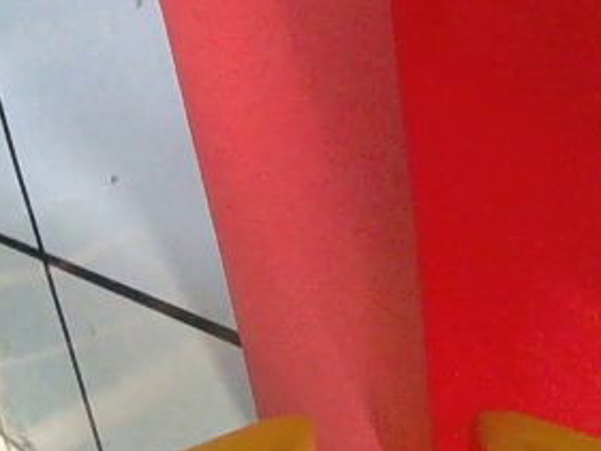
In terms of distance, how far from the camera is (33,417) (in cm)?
32.2

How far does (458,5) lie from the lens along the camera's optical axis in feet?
0.286

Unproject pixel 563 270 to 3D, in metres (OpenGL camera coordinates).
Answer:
(0.031, -0.005, -0.097)

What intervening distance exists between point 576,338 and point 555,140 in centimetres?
2.5

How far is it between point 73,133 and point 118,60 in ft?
0.118

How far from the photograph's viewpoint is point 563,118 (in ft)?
0.295

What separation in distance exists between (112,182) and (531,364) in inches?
4.93

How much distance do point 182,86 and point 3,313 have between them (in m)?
0.176

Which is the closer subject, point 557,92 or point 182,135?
point 557,92

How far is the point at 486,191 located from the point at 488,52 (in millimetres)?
16

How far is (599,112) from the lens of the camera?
0.291 ft

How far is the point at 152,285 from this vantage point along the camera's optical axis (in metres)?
0.204

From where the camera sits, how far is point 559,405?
0.337 feet

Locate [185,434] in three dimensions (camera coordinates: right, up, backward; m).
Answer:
(-0.029, -0.052, -0.222)

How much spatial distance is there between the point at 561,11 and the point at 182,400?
156 mm

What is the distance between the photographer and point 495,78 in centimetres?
9.0

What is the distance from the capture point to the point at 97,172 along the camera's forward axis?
0.673 ft

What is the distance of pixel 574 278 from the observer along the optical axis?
97 millimetres

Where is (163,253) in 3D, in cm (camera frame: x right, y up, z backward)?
(-3.0, -0.6, -19.4)
